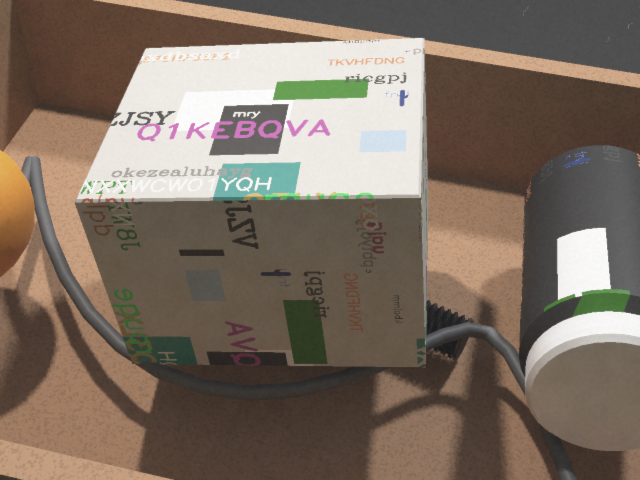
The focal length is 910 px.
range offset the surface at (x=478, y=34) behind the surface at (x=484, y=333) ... 20.5 cm
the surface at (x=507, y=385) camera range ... 38.5 cm
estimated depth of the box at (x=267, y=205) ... 29.1 cm
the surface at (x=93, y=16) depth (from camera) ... 45.6 cm
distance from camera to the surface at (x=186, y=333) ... 33.6 cm
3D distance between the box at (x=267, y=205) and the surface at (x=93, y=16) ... 21.7 cm
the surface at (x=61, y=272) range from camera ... 37.7 cm
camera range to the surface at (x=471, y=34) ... 57.2 cm
